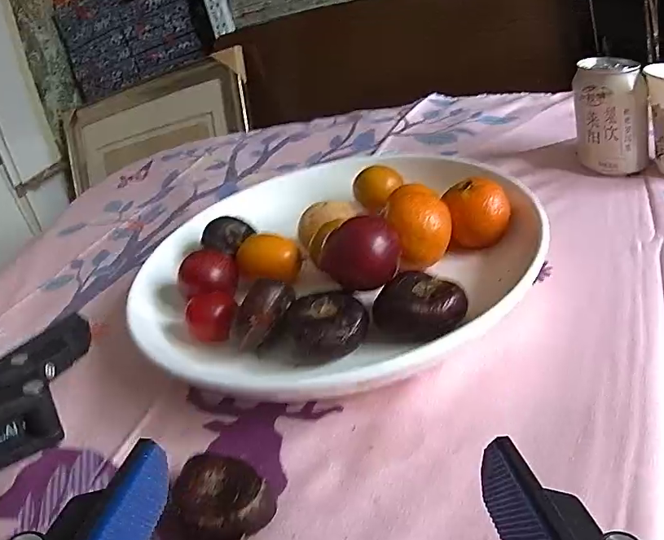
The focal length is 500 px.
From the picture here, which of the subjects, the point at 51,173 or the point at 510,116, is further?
the point at 51,173

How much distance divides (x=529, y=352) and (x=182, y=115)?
1.251 meters

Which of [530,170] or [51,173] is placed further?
[51,173]

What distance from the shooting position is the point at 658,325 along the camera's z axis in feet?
0.701

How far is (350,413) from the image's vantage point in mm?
224

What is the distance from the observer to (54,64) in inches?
54.84

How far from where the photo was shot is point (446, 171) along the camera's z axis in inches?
14.23

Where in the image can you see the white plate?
[520, 265]

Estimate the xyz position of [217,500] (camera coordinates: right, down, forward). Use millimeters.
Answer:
(-44, 87, 173)

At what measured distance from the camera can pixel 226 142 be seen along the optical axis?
2.231 ft

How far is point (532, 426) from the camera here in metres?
0.190

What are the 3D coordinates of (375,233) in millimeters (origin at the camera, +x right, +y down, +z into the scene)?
(21, -18, 248)

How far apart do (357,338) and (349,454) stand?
5.8 cm

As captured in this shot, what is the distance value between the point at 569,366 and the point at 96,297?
0.354 metres

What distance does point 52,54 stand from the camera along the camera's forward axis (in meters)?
1.380

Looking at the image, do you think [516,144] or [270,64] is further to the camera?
[270,64]

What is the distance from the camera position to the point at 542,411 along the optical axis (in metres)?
0.195

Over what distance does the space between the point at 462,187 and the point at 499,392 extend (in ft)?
0.425
